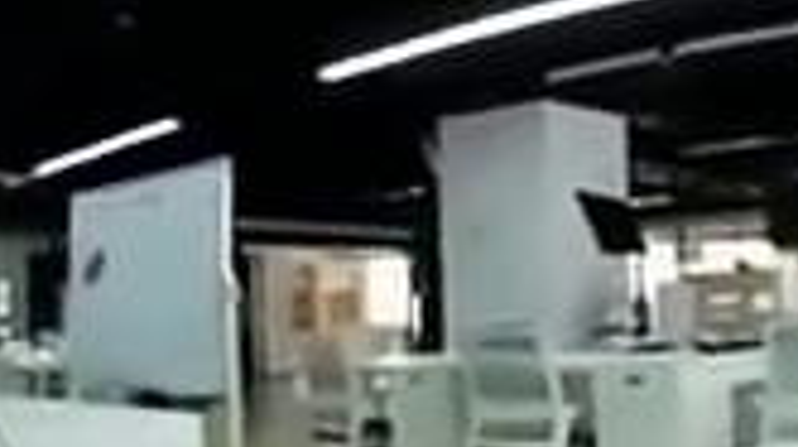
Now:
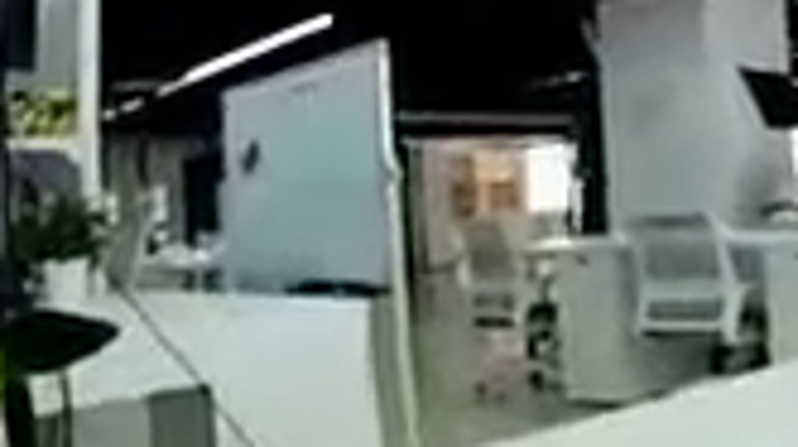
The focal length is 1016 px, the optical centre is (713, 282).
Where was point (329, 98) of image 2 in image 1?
[172, 210]
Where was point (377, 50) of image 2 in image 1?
[220, 165]
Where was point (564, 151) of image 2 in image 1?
[404, 264]
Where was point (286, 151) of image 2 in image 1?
[129, 261]
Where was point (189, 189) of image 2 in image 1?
[33, 286]
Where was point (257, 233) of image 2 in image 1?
[99, 340]
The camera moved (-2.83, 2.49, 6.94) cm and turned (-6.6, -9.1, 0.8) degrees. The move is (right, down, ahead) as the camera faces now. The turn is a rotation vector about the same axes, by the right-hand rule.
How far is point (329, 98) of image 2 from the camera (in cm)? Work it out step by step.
Same point in image 1: (172, 210)
Lens distortion: too large to triangulate
Estimated depth ≈ 250.1 cm
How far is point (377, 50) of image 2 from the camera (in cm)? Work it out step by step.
Same point in image 1: (220, 165)
Lens distortion: too large to triangulate
Estimated depth ≈ 234.1 cm
